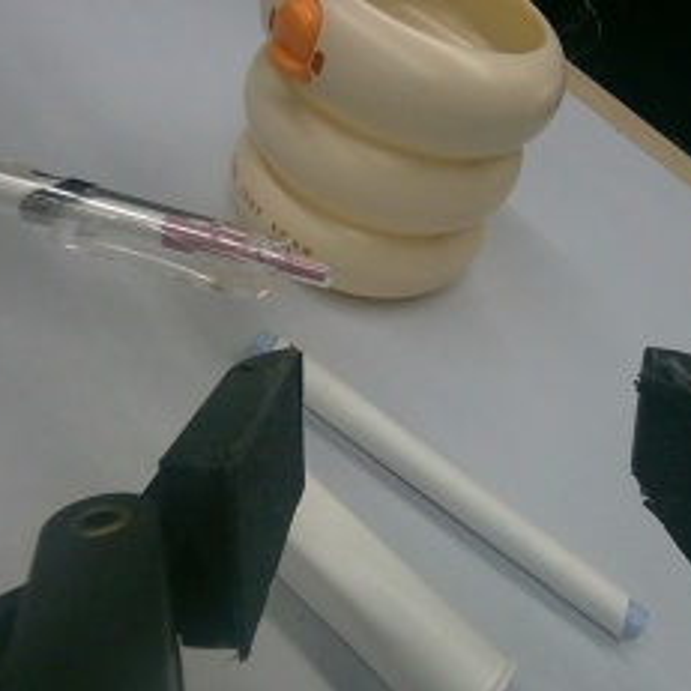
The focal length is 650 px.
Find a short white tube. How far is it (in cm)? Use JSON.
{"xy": [441, 665], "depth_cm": 14.8}
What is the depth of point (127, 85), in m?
0.282
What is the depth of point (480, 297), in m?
0.273
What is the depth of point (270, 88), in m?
0.204
